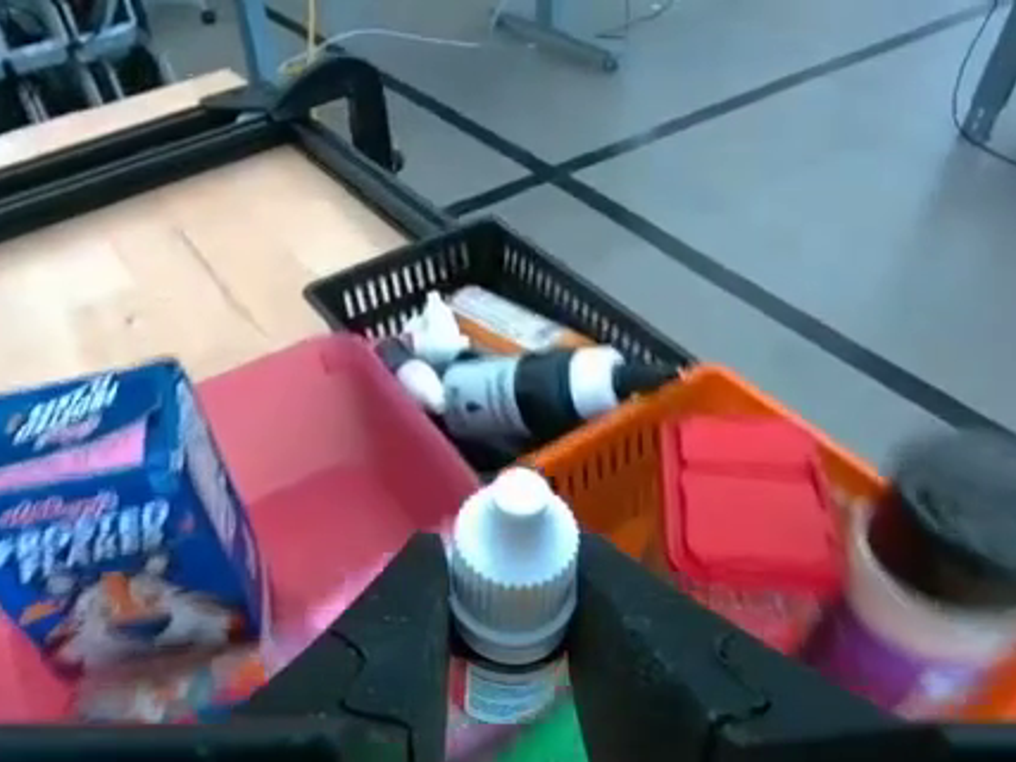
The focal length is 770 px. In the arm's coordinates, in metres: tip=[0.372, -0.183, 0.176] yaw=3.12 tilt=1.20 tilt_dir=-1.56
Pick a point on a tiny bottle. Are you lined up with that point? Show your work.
Tiny bottle: at (512, 548)
Going straight down, the gripper lands at: (511, 748)
Gap right in the image: about 0.001 m
Gap up in the image: about -0.013 m (measured parallel to the ground, though from here the point appears above the landing spot)
Image right, in the arm's axes = (cos(yaw), sin(yaw)) = (cos(3.12), sin(3.12)) = (-1.000, 0.022)
Image up, in the arm's axes = (-sin(yaw), cos(yaw)) = (-0.022, -1.000)
Move = gap right * image right + gap up * image up = 0.001 * (-1.000, 0.022) + (-0.013) * (-0.022, -1.000) = (-0.001, 0.013) m
Target = tip + move = (0.372, -0.183) + (-0.001, 0.013) = (0.371, -0.170) m
Length of the move = sqrt((-0.001)^2 + 0.013^2) = 0.013 m
Lined up (within 0.02 m)? 0.013 < 0.02, so yes
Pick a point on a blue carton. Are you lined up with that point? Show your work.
Blue carton: at (65, 484)
Going straight down, the gripper lands at: (511, 748)
Gap right in the image: about -0.111 m
Gap up in the image: about 0.074 m
Image right, in the arm's axes = (cos(yaw), sin(yaw)) = (cos(3.12), sin(3.12)) = (-1.000, 0.022)
Image up, in the arm's axes = (-sin(yaw), cos(yaw)) = (-0.022, -1.000)
Move = gap right * image right + gap up * image up = -0.111 * (-1.000, 0.022) + 0.074 * (-0.022, -1.000) = (0.109, -0.076) m
Target = tip + move = (0.372, -0.183) + (0.109, -0.076) = (0.481, -0.259) m
Length of the move = sqrt(0.109^2 + (-0.076)^2) = 0.133 m
Lined up (within 0.02 m)? 0.133 >= 0.02, so no
